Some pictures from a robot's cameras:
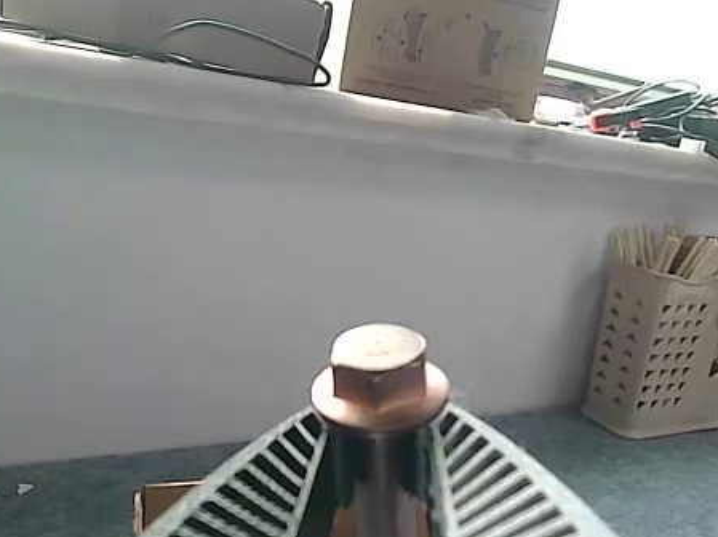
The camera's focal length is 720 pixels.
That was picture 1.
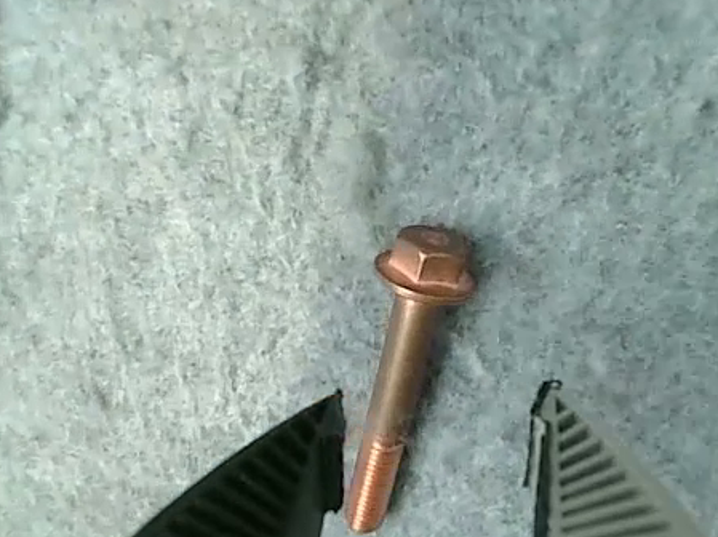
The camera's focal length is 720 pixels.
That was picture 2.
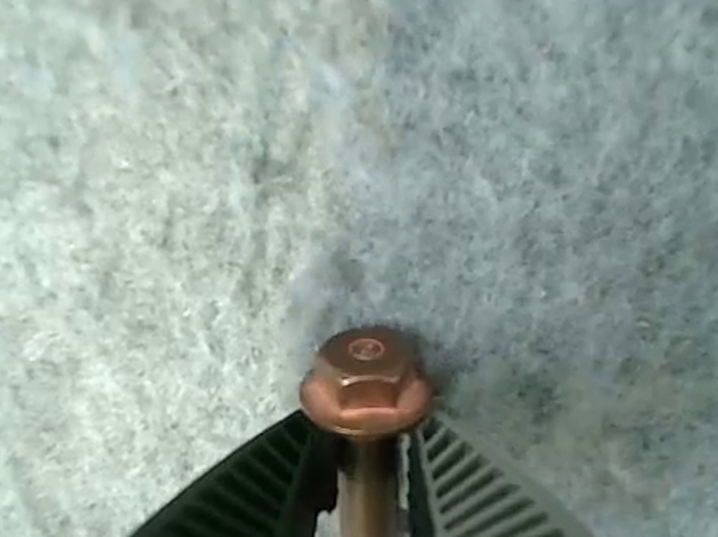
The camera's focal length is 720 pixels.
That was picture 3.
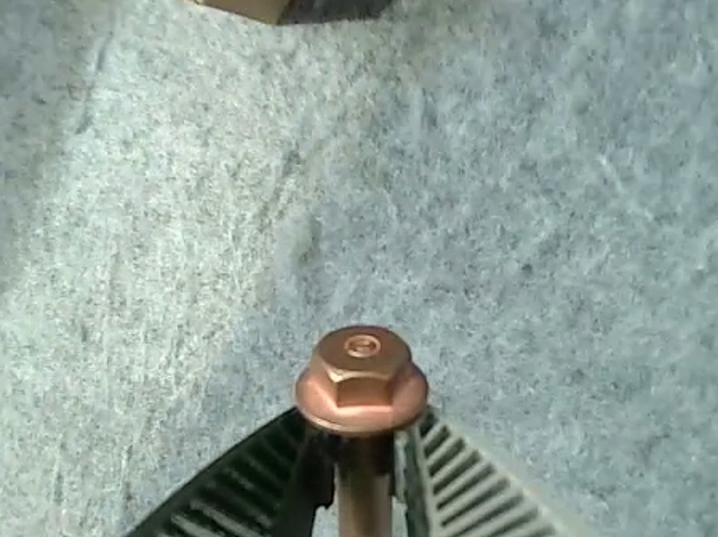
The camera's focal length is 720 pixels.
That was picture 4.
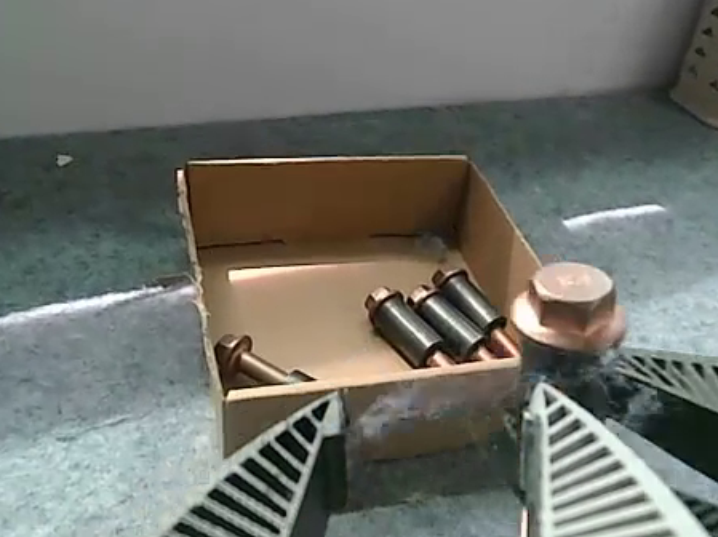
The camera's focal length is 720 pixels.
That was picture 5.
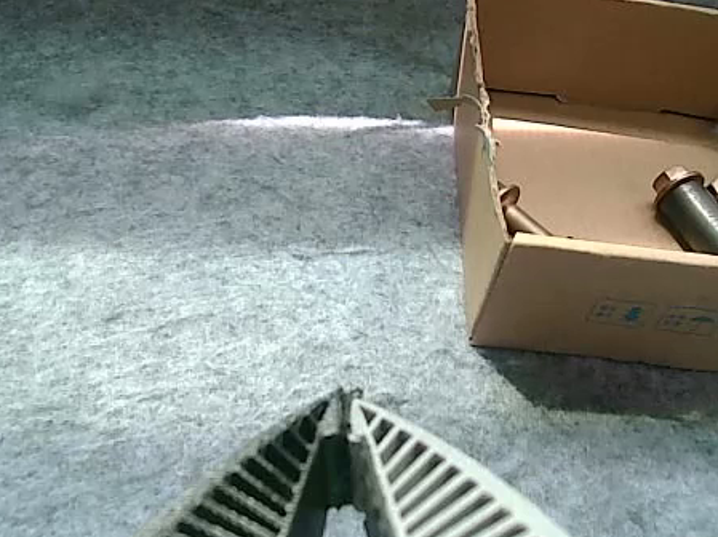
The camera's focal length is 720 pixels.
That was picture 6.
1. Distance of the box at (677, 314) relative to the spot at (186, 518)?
roughly 17.4 cm
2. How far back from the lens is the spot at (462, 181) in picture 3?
Around 10.9 cm.
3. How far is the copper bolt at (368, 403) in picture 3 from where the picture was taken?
It's roughly 10.9 cm from the lens.
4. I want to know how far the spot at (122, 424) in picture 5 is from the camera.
About 29.7 cm.
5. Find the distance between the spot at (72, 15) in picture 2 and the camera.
It's roughly 14.4 cm from the lens.
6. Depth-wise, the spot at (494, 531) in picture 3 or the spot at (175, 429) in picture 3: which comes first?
It looks like the spot at (494, 531) in picture 3 is nearer.
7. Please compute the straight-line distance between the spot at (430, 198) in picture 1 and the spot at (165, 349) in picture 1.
That's roughly 22.6 cm.
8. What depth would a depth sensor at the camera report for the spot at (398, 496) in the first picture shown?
Estimated at 12.2 cm.
